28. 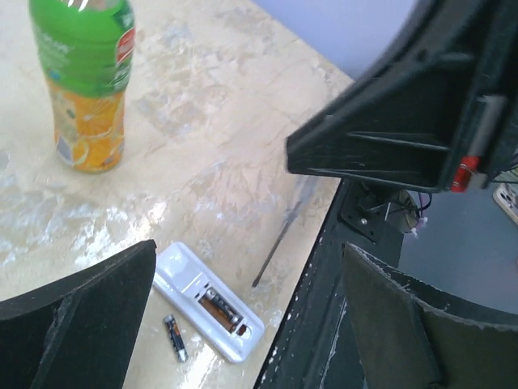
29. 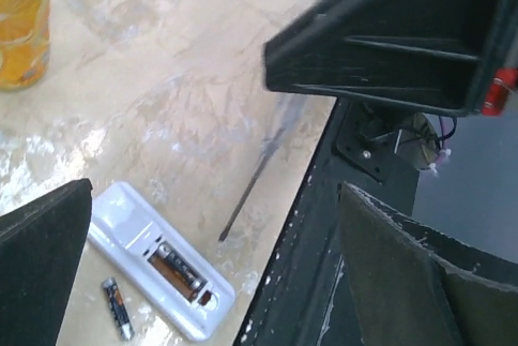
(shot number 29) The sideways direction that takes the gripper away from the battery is right.
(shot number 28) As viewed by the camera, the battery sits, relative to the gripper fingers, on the left.
